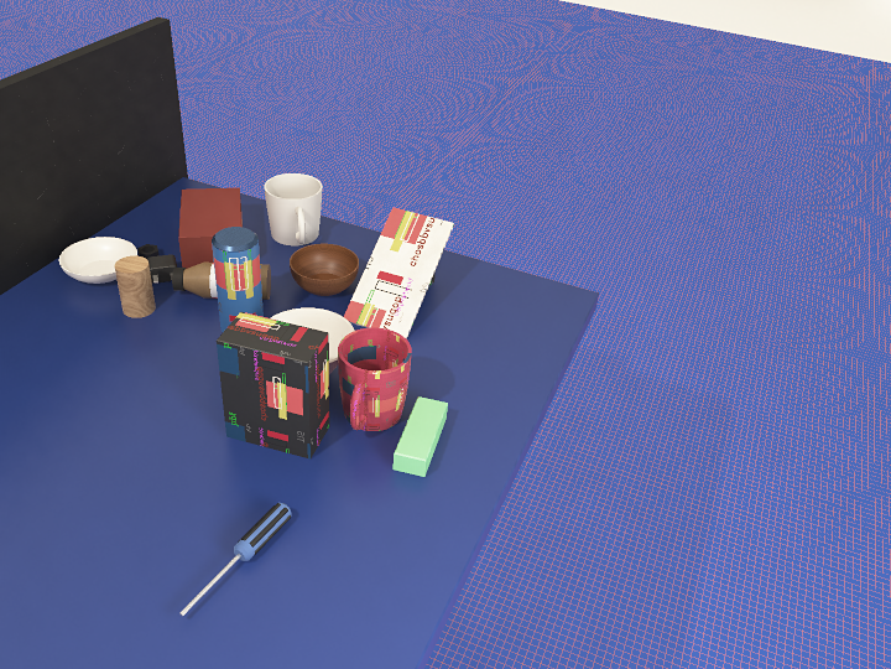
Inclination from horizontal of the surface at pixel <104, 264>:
3 degrees
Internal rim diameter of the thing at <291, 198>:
77 mm
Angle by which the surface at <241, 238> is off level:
1 degree
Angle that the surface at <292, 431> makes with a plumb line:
0 degrees
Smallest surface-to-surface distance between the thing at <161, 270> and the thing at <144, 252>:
22 mm
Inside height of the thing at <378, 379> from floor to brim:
85 mm
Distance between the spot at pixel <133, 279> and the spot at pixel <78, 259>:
162 mm
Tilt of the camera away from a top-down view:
53 degrees
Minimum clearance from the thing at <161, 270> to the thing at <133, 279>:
23 mm
